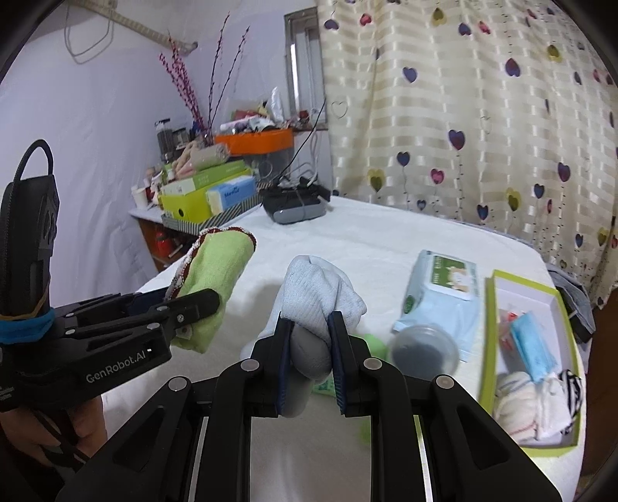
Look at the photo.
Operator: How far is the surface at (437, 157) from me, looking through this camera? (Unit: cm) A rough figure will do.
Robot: roughly 60 centimeters
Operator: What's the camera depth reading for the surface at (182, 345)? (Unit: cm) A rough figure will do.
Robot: roughly 14 centimeters
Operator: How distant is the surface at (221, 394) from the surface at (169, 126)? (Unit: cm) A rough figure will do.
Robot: roughly 128 centimeters
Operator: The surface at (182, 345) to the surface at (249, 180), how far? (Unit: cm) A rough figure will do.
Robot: roughly 58 centimeters
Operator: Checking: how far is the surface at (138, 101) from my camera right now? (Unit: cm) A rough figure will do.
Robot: roughly 71 centimeters
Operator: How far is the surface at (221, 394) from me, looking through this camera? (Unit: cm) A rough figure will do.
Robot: roughly 6 centimeters
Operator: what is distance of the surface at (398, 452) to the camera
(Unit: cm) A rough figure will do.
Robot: roughly 4 centimeters
